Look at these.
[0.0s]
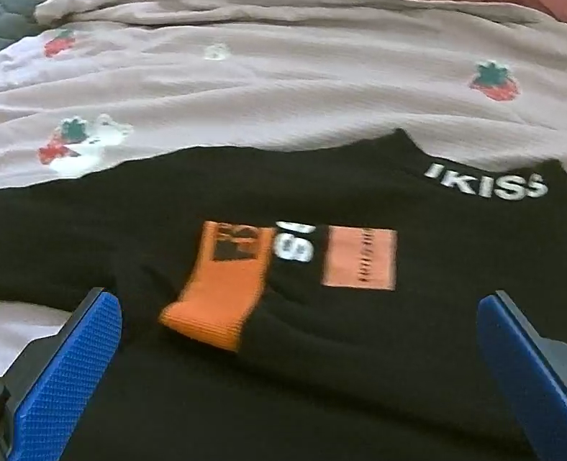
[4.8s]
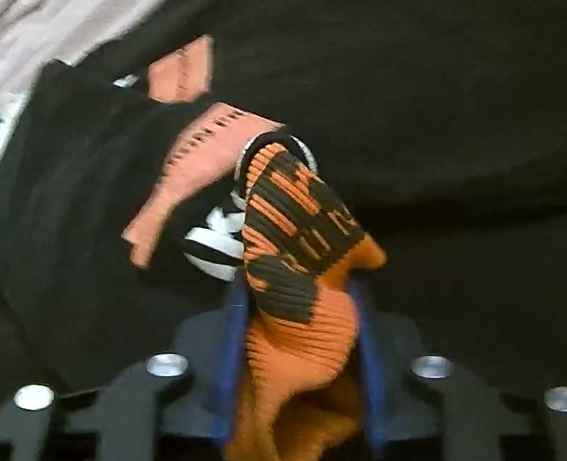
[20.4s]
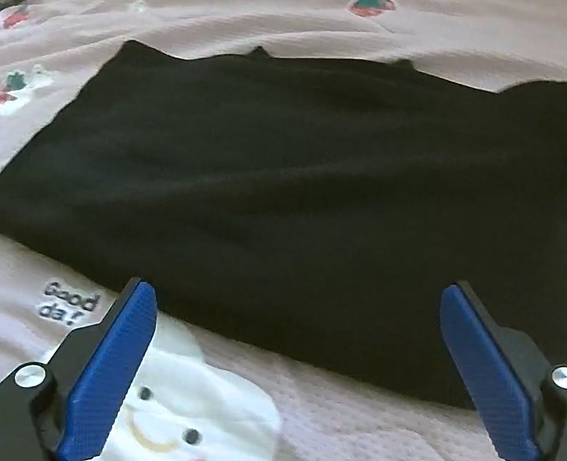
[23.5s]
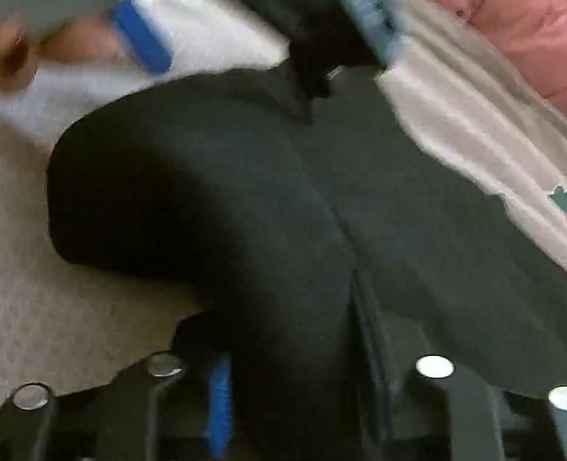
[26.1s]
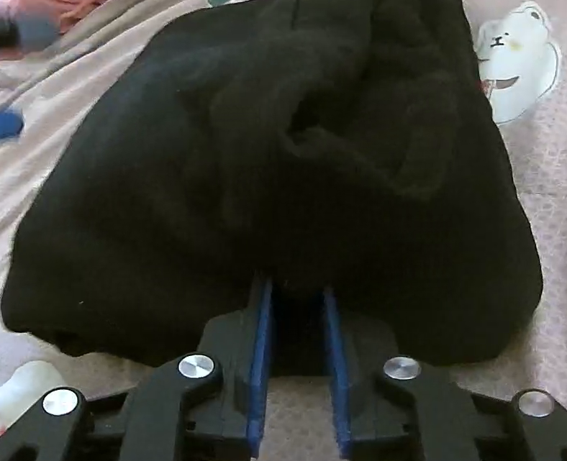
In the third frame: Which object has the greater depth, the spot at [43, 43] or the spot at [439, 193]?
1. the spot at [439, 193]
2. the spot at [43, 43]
2
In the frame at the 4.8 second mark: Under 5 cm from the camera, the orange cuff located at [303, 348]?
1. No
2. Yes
1
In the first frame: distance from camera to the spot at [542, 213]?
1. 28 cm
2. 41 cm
1
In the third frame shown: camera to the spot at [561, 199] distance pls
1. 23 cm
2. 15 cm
1
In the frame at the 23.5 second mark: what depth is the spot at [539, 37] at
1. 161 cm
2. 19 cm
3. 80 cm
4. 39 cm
4
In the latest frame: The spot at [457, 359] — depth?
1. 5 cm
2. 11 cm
2
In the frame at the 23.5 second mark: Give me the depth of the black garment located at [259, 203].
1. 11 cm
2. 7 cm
1
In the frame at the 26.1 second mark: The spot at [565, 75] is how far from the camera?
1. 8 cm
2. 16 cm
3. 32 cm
2
